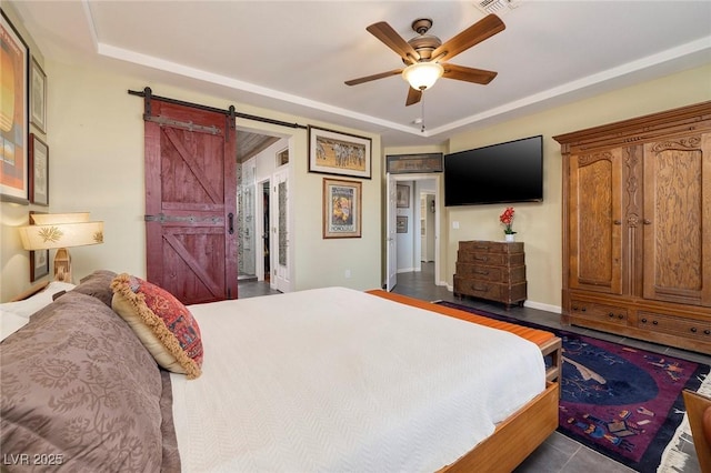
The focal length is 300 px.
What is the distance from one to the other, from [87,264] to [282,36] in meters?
2.74

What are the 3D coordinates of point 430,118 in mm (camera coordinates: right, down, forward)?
(1096, -1729, 4414)

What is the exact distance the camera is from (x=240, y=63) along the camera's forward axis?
2898 millimetres

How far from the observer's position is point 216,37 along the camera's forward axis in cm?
249

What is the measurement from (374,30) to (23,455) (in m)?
2.23

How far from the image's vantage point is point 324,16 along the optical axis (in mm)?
2244

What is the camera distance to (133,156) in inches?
119

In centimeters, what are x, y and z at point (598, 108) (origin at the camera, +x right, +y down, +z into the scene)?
(282, -149, 351)

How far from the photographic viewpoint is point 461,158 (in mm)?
4684

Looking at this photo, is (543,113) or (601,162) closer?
(601,162)

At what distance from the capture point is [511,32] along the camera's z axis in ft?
8.07

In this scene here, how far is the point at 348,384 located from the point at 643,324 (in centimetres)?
334

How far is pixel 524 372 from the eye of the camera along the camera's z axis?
131cm

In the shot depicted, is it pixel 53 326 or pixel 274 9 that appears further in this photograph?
pixel 274 9

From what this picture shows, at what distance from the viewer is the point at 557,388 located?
1.48 meters

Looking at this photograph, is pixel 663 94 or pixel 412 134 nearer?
pixel 663 94

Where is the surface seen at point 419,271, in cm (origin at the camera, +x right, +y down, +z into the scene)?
(161, 88, 763)

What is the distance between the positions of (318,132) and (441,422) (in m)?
3.93

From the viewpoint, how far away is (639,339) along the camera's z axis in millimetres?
2887

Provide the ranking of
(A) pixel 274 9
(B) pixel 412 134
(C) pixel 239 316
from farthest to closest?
1. (B) pixel 412 134
2. (A) pixel 274 9
3. (C) pixel 239 316

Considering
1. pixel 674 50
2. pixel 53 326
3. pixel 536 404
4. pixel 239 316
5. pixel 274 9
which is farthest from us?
pixel 674 50

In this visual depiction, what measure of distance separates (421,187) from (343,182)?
4206 millimetres

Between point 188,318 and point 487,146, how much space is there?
4.55m
